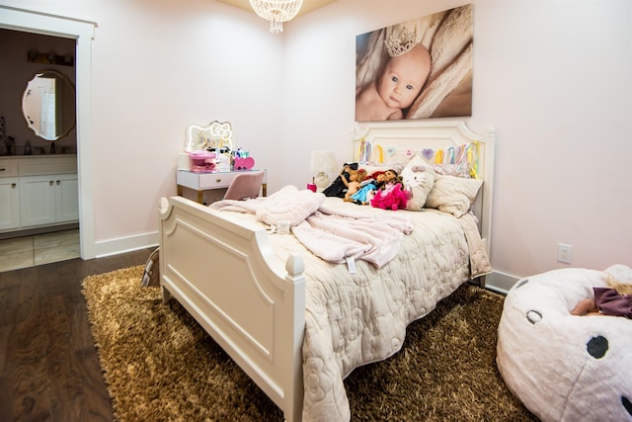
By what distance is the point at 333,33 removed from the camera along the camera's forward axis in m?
3.96

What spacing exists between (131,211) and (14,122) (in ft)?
6.76

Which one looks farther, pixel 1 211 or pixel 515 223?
pixel 1 211

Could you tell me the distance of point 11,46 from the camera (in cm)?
411

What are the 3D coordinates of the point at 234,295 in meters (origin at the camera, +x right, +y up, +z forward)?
(-0.37, -0.39, 1.62)

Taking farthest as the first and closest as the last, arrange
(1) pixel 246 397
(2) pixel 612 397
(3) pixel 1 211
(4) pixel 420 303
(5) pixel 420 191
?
(3) pixel 1 211, (5) pixel 420 191, (4) pixel 420 303, (1) pixel 246 397, (2) pixel 612 397

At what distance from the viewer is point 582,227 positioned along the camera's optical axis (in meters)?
2.38

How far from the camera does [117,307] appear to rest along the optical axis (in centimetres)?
240

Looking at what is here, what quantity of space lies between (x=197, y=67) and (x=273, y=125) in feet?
3.77

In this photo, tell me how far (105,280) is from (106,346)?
3.41 ft

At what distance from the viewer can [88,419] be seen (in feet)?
4.88

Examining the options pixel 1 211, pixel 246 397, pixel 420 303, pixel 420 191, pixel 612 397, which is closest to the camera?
pixel 612 397

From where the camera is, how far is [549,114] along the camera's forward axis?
8.04 feet

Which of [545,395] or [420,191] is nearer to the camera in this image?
[545,395]

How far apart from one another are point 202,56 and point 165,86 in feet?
1.88

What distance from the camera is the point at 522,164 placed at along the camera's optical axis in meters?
2.61

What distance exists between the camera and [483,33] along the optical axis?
2.73 metres

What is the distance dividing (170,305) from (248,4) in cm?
339

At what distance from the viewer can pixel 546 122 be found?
246 centimetres

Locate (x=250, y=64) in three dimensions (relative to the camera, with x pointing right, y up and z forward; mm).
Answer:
(-802, 1785, 4340)

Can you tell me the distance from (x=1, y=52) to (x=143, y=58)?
197cm

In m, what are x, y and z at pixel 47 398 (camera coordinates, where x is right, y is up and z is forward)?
(-1.21, -0.85, 1.61)

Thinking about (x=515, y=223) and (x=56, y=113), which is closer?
(x=515, y=223)
